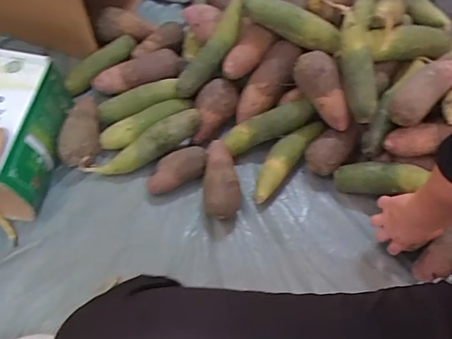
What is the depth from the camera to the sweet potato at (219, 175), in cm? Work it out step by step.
Edges: (222, 139), (222, 222)
Physical size across the line of sight ≈ 15.1 cm
Size in the image = 222 - 139 = 83 px
Focal length ≈ 420 px
Depth = focal length × physical size / size in the image = 420 × 15.1 / 83 = 76.4 cm
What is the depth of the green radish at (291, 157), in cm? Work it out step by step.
Edges: (317, 121), (256, 204)
Physical size across the line of sight ≈ 19.5 cm
Size in the image = √((317 - 256)² + (204 - 121)²) = 103 px
Depth = focal length × physical size / size in the image = 420 × 19.5 / 103 = 79.5 cm
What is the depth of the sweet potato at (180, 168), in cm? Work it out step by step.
Edges: (146, 186), (206, 154)
Physical size across the line of sight ≈ 12.5 cm
Size in the image = √((206 - 146)² + (186 - 154)²) = 68 px
Depth = focal length × physical size / size in the image = 420 × 12.5 / 68 = 77.2 cm
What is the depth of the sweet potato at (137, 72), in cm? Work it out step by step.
Edges: (92, 86), (180, 59)
Physical size across the line of sight ≈ 19.0 cm
Size in the image = √((180 - 92)² + (86 - 59)²) = 92 px
Depth = focal length × physical size / size in the image = 420 × 19.0 / 92 = 86.7 cm
